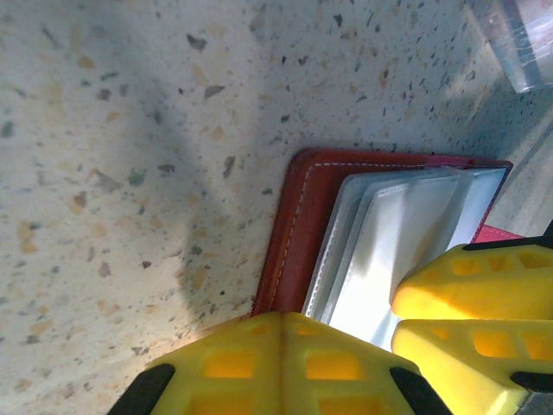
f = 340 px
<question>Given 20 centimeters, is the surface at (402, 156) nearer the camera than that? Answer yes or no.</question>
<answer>Yes</answer>
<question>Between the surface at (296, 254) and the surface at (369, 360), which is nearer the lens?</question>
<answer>It looks like the surface at (369, 360) is nearer.</answer>
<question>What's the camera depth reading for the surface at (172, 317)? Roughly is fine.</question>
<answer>I'd say 7 centimeters.</answer>
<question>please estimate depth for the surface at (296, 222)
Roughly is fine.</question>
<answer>The depth is 8 centimeters.</answer>
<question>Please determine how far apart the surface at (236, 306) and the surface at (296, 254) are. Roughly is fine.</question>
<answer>About 2 centimeters, straight-line.</answer>
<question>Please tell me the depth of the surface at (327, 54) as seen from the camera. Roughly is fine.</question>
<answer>7 centimeters from the camera.</answer>
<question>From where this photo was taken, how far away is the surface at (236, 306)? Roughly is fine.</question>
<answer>Close to 8 centimeters.</answer>
